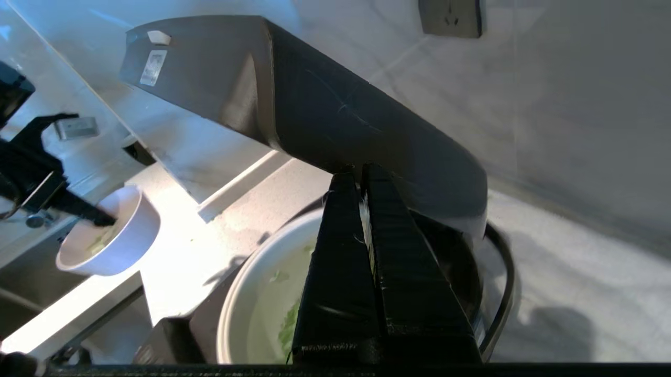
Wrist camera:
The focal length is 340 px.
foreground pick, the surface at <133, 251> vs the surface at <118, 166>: surface at <133, 251>
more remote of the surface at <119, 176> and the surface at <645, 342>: surface at <119, 176>
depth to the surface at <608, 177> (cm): 39.1
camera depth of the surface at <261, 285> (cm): 42.8
